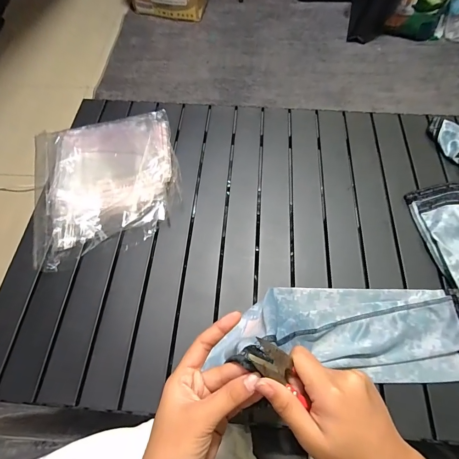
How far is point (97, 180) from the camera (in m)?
0.55
